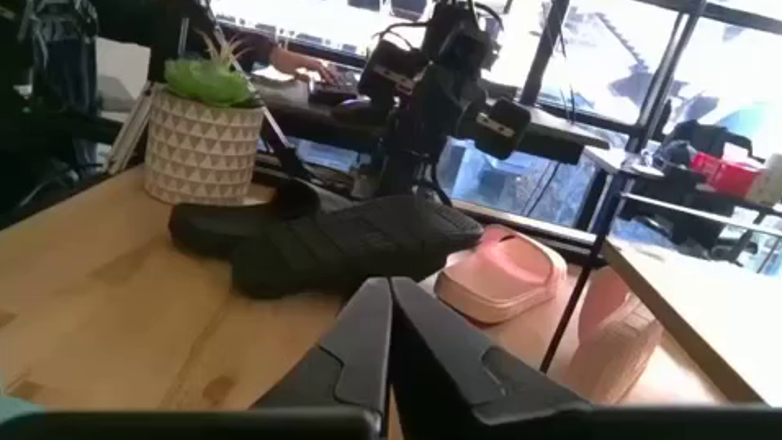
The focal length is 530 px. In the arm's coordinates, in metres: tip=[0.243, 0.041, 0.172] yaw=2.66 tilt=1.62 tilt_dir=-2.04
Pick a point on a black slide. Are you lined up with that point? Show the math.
Black slide: pixel (390, 237)
Where the gripper would land if lowered straight down: below the image
Gap right in the image ~ 0.065 m
Gap up in the image ~ 0.387 m
Image right, in the arm's axes = (cos(yaw), sin(yaw)) = (cos(2.66), sin(2.66)) = (-0.886, 0.463)
Image up, in the arm's axes = (-sin(yaw), cos(yaw)) = (-0.463, -0.886)
Move = gap right * image right + gap up * image up = 0.065 * (-0.886, 0.463) + 0.387 * (-0.463, -0.886) = (-0.237, -0.313) m
Goal = tip + move = (0.243, 0.041) + (-0.237, -0.313) = (0.006, -0.272) m
Distance to move = sqrt((-0.237)**2 + (-0.313)**2) = 0.393 m
Lined up (within 0.02 m)? 0.393 >= 0.02, so no
